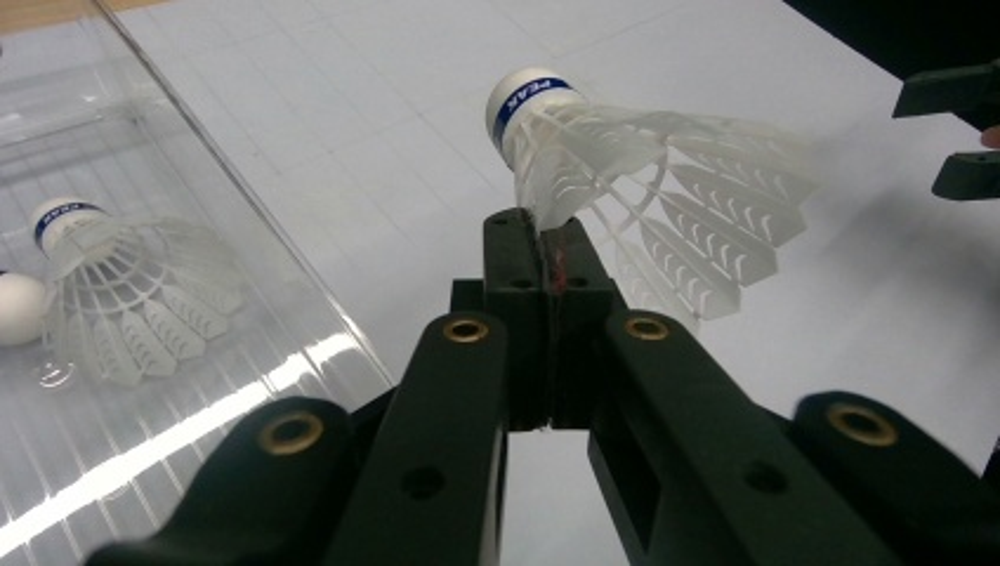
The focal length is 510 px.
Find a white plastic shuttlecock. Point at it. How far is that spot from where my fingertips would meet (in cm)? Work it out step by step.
Where the fingertips would meet: pixel (523, 261), depth ≈ 10.8 cm
White plastic shuttlecock: pixel (145, 281), depth ≈ 20.5 cm
Forward = object depth − fingertip depth = 20.5 − 10.8 = 9.7 cm
Right of the fingertips ≈ -14.8 cm
Down from the fingertips ≈ 0.4 cm
Total distance = √(forward² + right² + down²) = √(9.7² + (-14.8)² + 0.4²) = 17.7 cm
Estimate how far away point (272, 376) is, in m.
0.207
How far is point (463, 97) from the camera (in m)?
0.324
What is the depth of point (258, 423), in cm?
6.1
